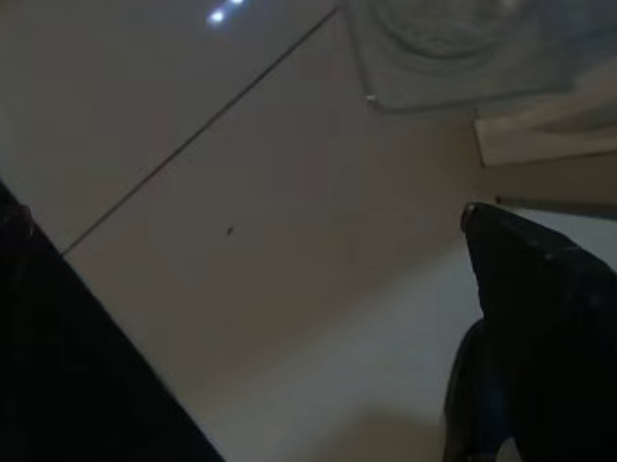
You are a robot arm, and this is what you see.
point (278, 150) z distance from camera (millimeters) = 668
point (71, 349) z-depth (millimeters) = 680
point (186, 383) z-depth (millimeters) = 682
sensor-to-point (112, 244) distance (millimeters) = 679
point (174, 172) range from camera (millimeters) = 673
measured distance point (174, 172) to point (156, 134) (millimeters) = 40
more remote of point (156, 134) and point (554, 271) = point (156, 134)
